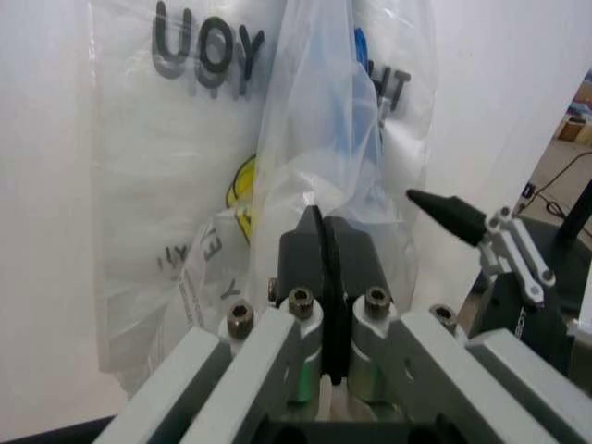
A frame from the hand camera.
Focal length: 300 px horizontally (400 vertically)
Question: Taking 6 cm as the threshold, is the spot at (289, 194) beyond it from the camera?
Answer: yep

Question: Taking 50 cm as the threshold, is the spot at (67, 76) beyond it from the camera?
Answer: nope

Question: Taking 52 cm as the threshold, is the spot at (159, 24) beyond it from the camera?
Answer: nope

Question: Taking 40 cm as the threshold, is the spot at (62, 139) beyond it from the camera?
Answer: nope

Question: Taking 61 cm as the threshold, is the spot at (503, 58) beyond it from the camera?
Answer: nope

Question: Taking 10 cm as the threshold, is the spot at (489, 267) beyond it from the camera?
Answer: yep

